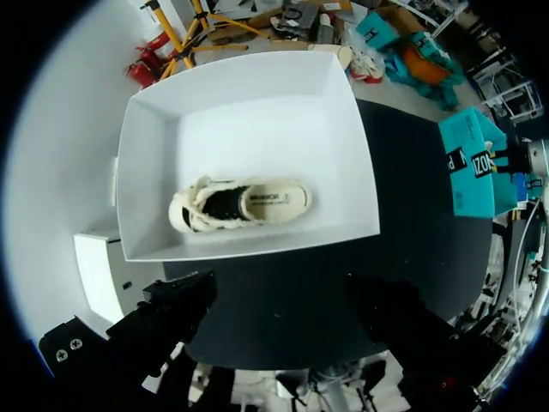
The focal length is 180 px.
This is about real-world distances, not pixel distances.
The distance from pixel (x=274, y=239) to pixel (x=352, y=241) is 17.2 cm.
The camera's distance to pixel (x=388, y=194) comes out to 34.7 cm.
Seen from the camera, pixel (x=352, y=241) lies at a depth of 34.7 cm.
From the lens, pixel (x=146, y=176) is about 27.7 cm away.
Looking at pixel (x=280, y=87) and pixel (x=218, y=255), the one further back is pixel (x=280, y=87).
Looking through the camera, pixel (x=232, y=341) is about 34.6 cm away.
